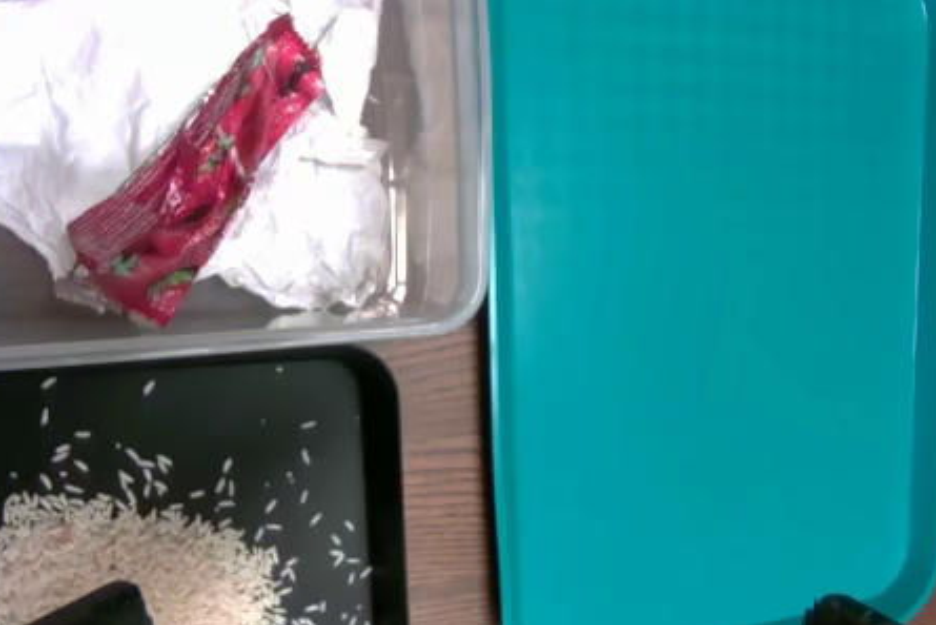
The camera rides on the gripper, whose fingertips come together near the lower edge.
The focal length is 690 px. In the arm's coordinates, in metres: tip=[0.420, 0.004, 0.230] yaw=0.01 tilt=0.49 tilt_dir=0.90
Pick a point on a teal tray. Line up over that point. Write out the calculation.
Teal tray: pixel (726, 148)
Where the gripper would land: (318, 411)
Error right in the picture ≈ 0.220 m
Error up in the picture ≈ 0.138 m
Picture right, in the arm's axes = (cos(yaw), sin(yaw)) = (cos(0.01), sin(0.01)) = (1.000, 0.010)
Picture up, in the arm's axes = (-sin(yaw), cos(yaw)) = (-0.010, 1.000)
Move = error right × picture right + error up × picture up = 0.220 × (1.000, 0.010) + 0.138 × (-0.010, 1.000) = (0.219, 0.140) m
Target = tip + move = (0.420, 0.004) + (0.219, 0.140) = (0.639, 0.144) m
Distance to move = √(0.219² + 0.140²) = 0.260 m
Lined up before the move (within 0.02 m)? 0.260 ≥ 0.02, so no
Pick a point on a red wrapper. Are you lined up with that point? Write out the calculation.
Red wrapper: pixel (148, 236)
Where the gripper would land: (318, 411)
Error right in the picture ≈ -0.062 m
Error up in the picture ≈ 0.071 m
Picture right, in the arm's axes = (cos(yaw), sin(yaw)) = (cos(0.01), sin(0.01)) = (1.000, 0.010)
Picture up, in the arm's axes = (-sin(yaw), cos(yaw)) = (-0.010, 1.000)
Move = error right × picture right + error up × picture up = -0.062 × (1.000, 0.010) + 0.071 × (-0.010, 1.000) = (-0.063, 0.070) m
Target = tip + move = (0.420, 0.004) + (-0.063, 0.070) = (0.357, 0.074) m
Distance to move = √((-0.063)² + 0.070²) = 0.094 m
Lined up (within 0.02 m)? 0.094 ≥ 0.02, so no
